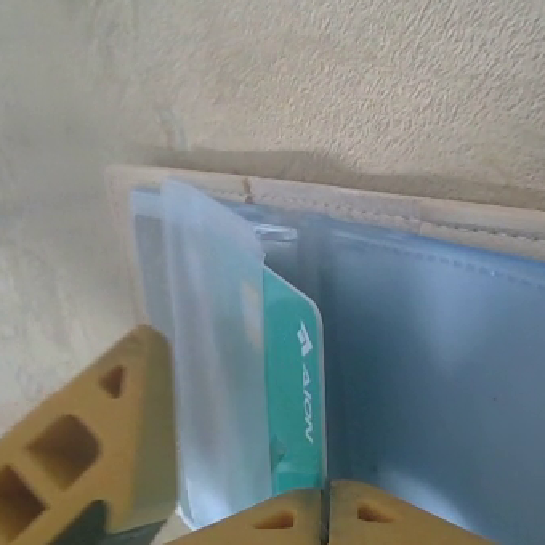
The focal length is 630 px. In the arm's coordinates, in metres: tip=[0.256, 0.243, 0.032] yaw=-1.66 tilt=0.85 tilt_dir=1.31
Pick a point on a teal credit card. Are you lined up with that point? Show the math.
Teal credit card: at (294, 372)
Spot straight below the gripper: (421, 461)
Offset right in the picture: about -0.014 m
Offset up in the picture: about 0.016 m
Picture right, in the arm's axes = (cos(yaw), sin(yaw)) = (cos(-1.66), sin(-1.66)) = (-0.089, -0.996)
Picture up, in the arm's axes = (-sin(yaw), cos(yaw)) = (0.996, -0.089)
Move = offset right * picture right + offset up * picture up = -0.014 * (-0.089, -0.996) + 0.016 * (0.996, -0.089) = (0.017, 0.013) m
Target = tip + move = (0.256, 0.243) + (0.017, 0.013) = (0.273, 0.256) m
Length of the move = sqrt(0.017^2 + 0.013^2) = 0.021 m
Lined up (within 0.02 m)? 0.021 >= 0.02, so no
